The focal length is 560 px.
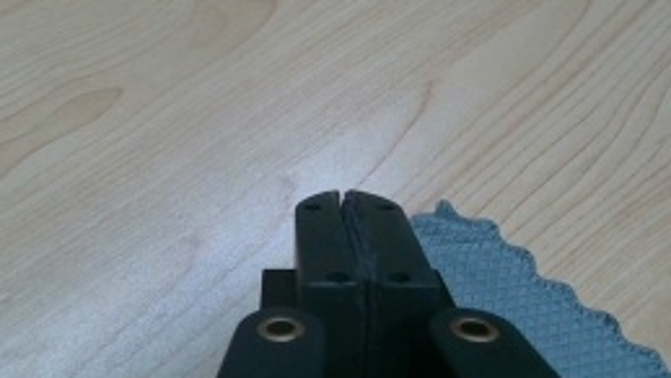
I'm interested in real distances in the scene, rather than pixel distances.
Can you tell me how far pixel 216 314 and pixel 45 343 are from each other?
0.042 m

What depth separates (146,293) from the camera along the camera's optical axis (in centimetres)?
14.2

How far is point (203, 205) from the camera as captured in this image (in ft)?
0.520

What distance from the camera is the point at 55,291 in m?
0.138

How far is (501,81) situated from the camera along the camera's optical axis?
206mm

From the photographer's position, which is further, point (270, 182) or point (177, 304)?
point (270, 182)

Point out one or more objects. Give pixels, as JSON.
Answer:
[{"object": "cloth", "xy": [540, 311]}]

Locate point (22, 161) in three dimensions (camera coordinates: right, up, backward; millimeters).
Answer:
(-90, 8, -155)

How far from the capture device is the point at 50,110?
0.544ft

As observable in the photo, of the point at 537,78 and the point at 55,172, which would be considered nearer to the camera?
the point at 55,172

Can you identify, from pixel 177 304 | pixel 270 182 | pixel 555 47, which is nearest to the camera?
pixel 177 304

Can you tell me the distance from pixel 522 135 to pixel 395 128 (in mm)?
43

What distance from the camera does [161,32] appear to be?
190 mm

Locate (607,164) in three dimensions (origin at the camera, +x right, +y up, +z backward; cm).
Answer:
(8.9, 0.8, -19.4)

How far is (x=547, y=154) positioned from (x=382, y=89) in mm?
58

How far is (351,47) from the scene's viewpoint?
0.202 m

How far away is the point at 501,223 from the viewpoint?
17.3 cm
